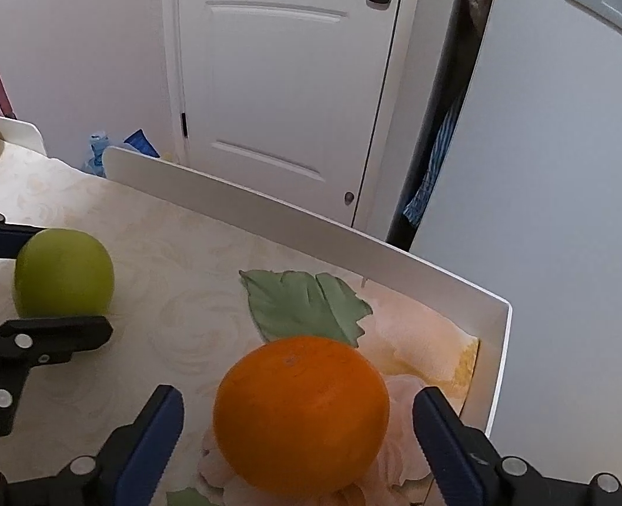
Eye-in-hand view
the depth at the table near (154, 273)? 18.3 cm
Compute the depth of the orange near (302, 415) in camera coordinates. 9.4 cm
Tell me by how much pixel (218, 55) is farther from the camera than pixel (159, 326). 90.0 cm
